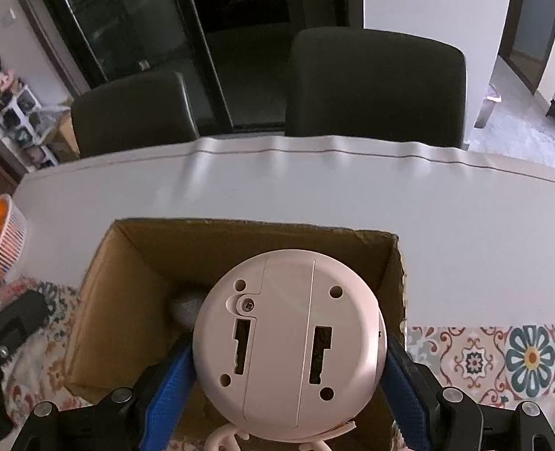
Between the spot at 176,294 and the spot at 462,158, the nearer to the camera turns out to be the spot at 176,294.
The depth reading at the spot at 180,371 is 8.7 cm.
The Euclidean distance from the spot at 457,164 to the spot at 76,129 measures 82.9 cm.
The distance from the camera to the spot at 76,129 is 59.3 cm.
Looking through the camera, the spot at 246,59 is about 222.4 cm away.
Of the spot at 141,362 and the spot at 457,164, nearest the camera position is the spot at 141,362.
